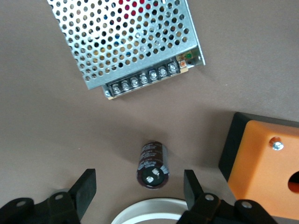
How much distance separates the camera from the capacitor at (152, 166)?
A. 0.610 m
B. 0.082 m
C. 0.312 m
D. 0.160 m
D.

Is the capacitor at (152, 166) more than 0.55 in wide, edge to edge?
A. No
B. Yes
B.

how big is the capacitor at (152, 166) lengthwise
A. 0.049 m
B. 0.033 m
A.

